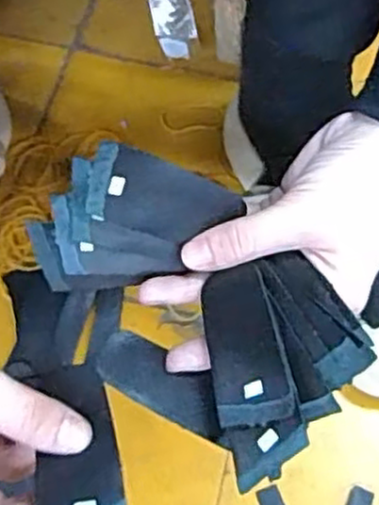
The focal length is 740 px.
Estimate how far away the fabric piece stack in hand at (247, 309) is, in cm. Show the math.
Endpoints: (72, 161), (338, 409)
Real span ≈ 14.8 cm
Apparent span = √((338 - 72)² + (409 - 161)²) = 364 px
Depth = focal length · real span / apparent span = 740 · 14.8 / 364 = 30.1 cm
